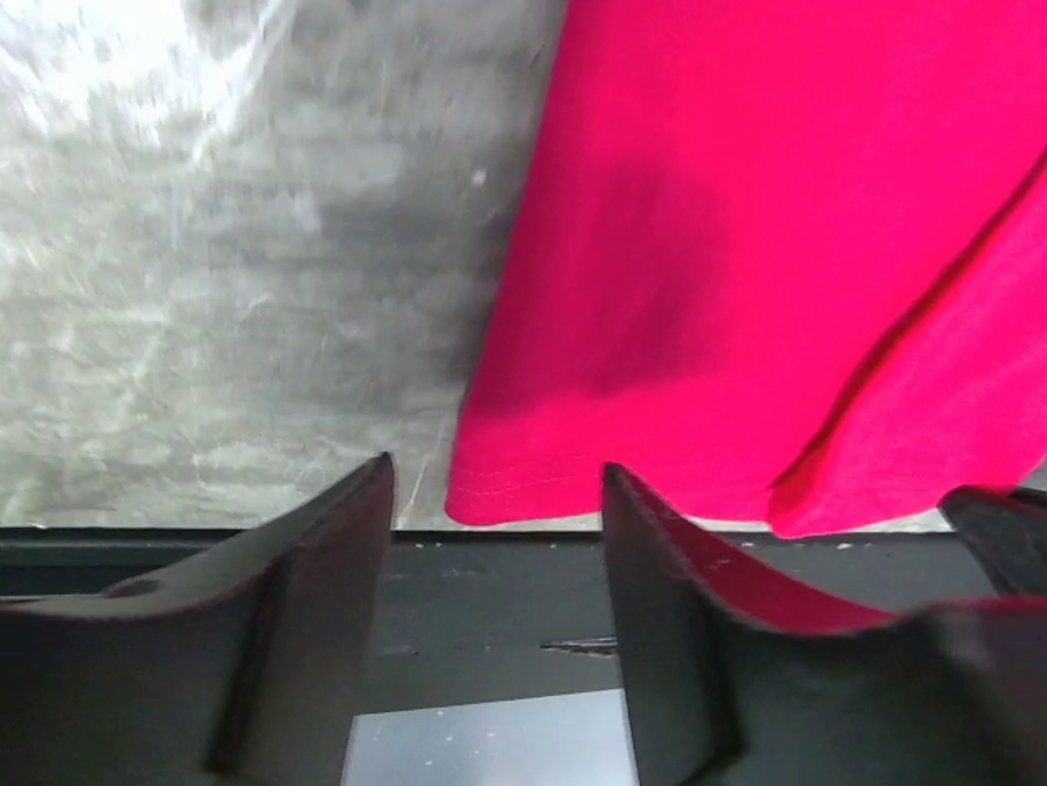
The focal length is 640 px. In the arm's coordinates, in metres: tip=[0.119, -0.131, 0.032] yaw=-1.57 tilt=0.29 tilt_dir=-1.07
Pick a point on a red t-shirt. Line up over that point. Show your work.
Red t-shirt: at (489, 483)
Where the gripper would land: (479, 415)
Offset right in the picture ≈ 0.002 m
Offset up in the picture ≈ -0.026 m
Picture right, in the arm's axes = (cos(yaw), sin(yaw)) = (cos(-1.57), sin(-1.57)) = (0.001, -1.000)
Picture up, in the arm's axes = (-sin(yaw), cos(yaw)) = (1.000, 0.001)
Move = offset right × picture right + offset up × picture up = 0.002 × (0.001, -1.000) + (-0.026) × (1.000, 0.001) = (-0.026, -0.002) m
Goal = tip + move = (0.119, -0.131) + (-0.026, -0.002) = (0.093, -0.133) m
Length of the move = √((-0.026)² + (-0.002)²) = 0.026 m
Lined up to begin with (within 0.02 m)? 0.026 ≥ 0.02, so no
